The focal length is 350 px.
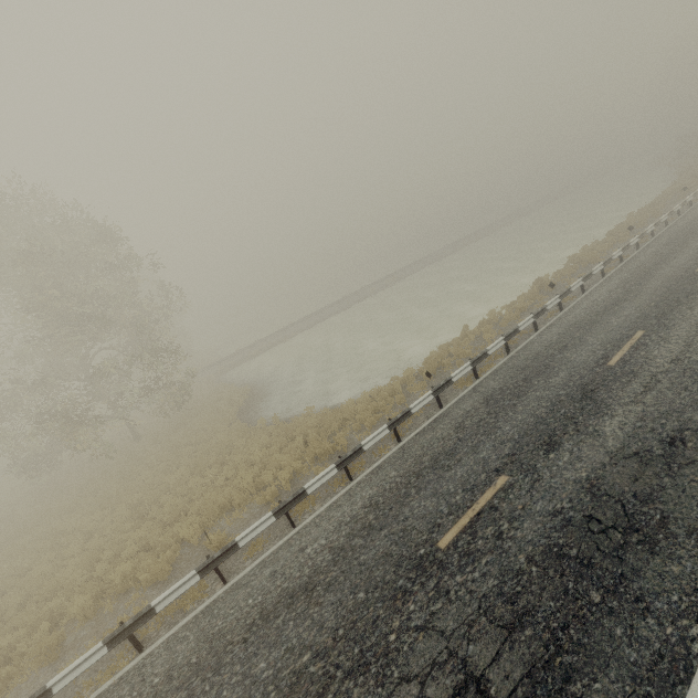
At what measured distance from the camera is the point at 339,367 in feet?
76.1

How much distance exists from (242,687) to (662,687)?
6033 millimetres

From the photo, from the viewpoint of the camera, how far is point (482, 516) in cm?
717

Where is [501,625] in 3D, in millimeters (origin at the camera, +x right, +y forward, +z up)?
(2289, 5287, -4141)

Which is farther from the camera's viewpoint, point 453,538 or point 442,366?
point 442,366

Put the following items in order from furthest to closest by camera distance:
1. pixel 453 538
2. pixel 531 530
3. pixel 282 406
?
pixel 282 406 > pixel 453 538 > pixel 531 530

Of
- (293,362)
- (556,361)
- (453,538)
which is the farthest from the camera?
(293,362)

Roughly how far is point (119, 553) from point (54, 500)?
35.7ft

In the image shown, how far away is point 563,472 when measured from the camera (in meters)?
7.37

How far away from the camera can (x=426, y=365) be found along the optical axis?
15.5 m

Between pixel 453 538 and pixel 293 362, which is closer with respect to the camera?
pixel 453 538

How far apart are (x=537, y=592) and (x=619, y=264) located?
61.6 ft

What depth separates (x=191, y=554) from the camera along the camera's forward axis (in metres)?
10.4

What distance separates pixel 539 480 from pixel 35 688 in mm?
12300

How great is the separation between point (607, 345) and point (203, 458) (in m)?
16.3

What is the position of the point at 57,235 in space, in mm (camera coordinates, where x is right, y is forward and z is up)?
(-17209, 20949, 6680)

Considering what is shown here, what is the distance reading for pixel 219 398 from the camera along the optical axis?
2520cm

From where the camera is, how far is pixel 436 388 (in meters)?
11.7

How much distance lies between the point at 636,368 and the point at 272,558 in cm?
1072

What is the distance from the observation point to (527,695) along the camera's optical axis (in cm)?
449

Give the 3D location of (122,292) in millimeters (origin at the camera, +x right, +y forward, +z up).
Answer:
(-12858, 20068, 3208)
